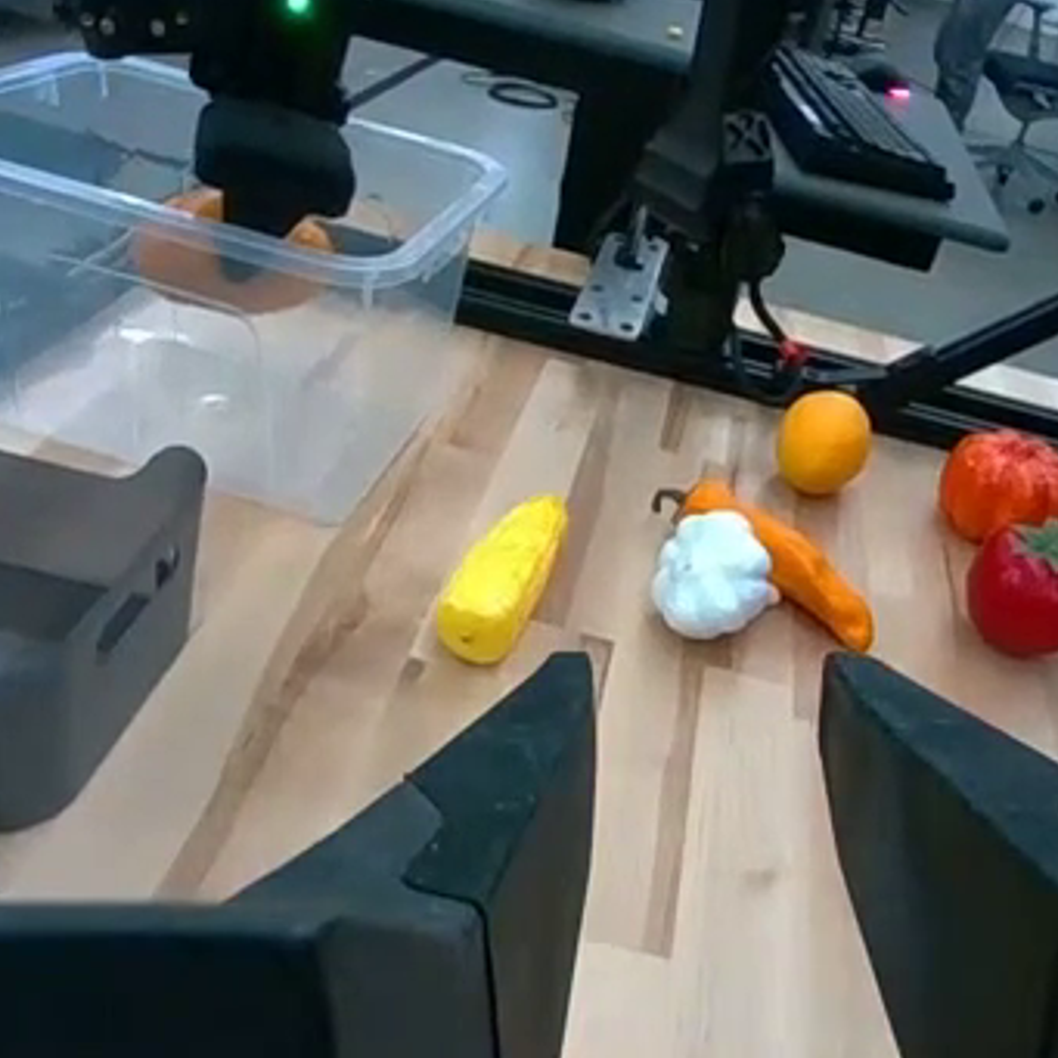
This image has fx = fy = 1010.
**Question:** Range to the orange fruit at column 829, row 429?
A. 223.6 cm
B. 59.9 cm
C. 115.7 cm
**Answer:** B.

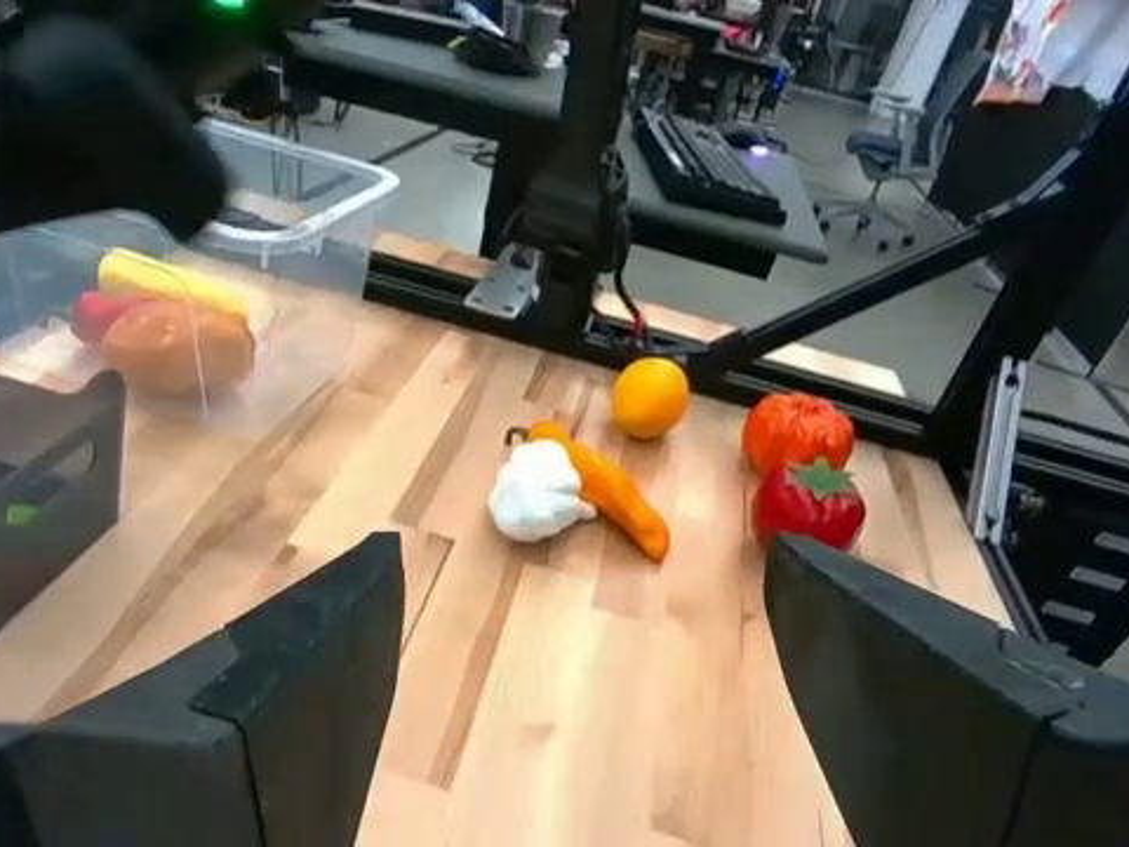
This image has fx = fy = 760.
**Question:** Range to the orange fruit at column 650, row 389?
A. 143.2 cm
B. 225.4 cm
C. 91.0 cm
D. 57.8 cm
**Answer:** D.

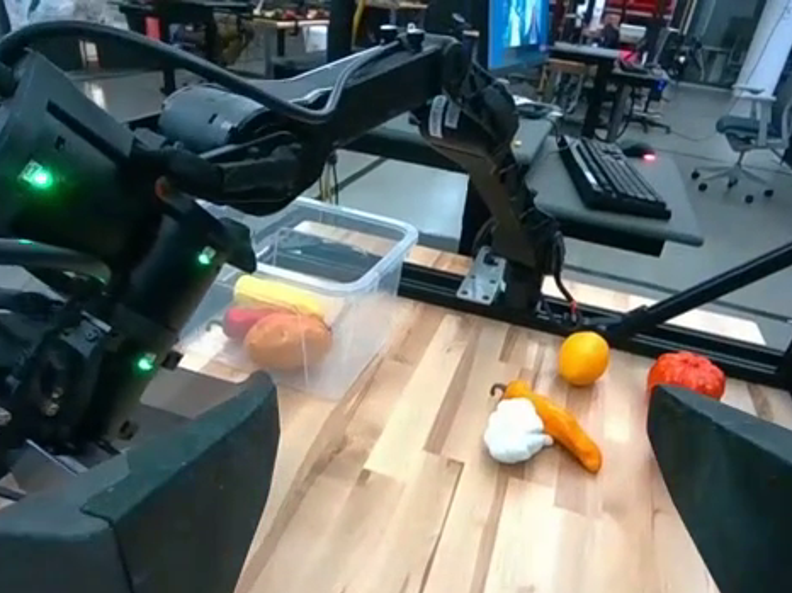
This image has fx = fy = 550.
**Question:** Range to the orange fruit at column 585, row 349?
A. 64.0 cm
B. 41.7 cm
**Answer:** A.

